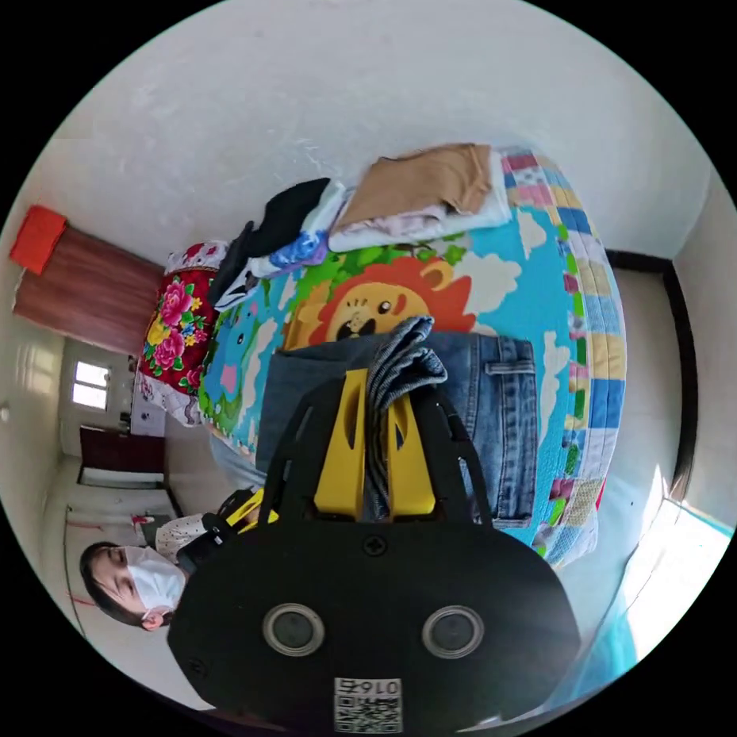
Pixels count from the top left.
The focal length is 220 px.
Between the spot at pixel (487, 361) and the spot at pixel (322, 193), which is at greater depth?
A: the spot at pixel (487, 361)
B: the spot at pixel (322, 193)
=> B: the spot at pixel (322, 193)
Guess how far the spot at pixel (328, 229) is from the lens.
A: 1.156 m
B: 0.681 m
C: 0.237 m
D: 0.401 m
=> B: 0.681 m
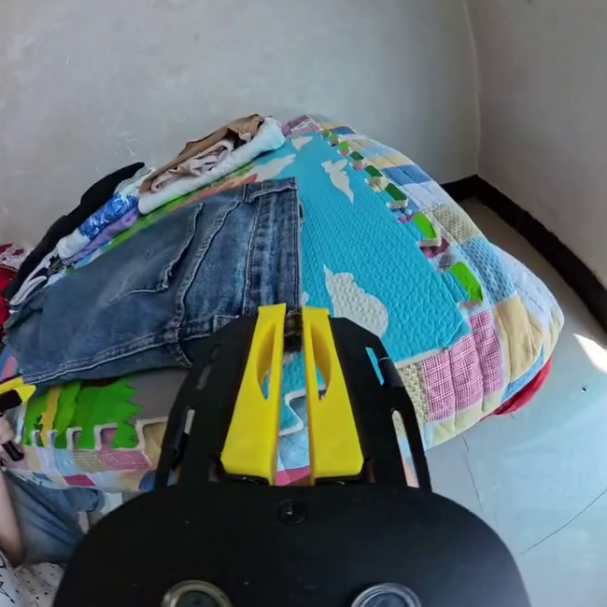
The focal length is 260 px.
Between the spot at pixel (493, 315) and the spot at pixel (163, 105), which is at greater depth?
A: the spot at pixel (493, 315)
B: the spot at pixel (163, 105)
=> B: the spot at pixel (163, 105)
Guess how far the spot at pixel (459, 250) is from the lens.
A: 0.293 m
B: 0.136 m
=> A: 0.293 m
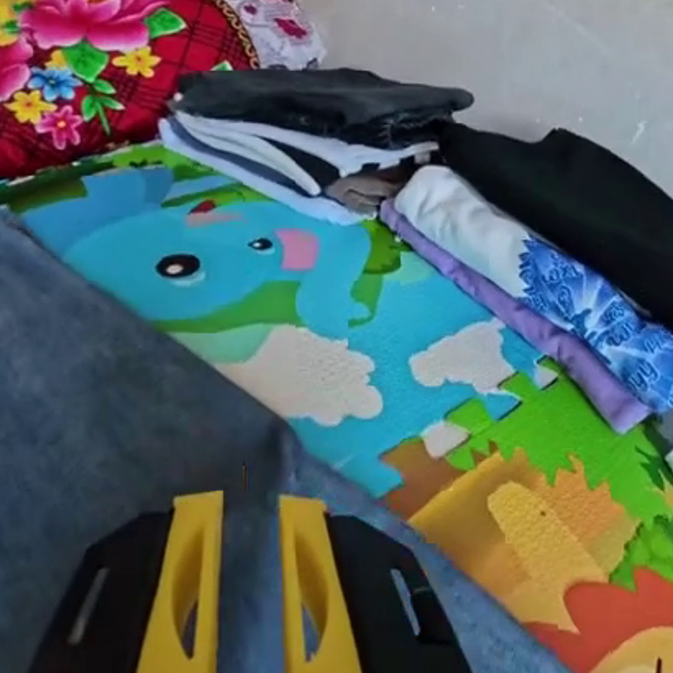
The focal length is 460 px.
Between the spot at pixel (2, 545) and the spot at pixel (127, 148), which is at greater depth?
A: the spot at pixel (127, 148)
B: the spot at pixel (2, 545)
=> A: the spot at pixel (127, 148)
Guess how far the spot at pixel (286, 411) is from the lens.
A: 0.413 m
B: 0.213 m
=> A: 0.413 m
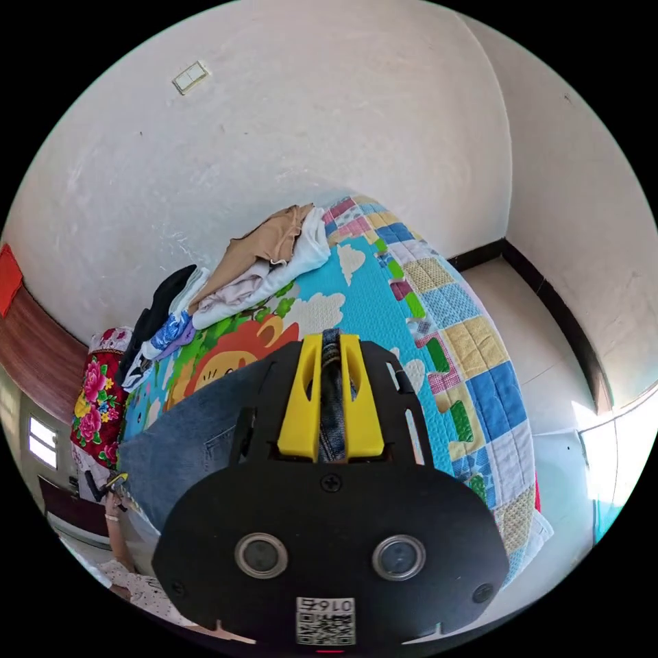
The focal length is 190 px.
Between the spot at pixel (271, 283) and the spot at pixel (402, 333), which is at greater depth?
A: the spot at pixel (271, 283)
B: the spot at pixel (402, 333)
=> A: the spot at pixel (271, 283)
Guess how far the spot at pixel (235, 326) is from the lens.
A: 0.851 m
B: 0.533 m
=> B: 0.533 m
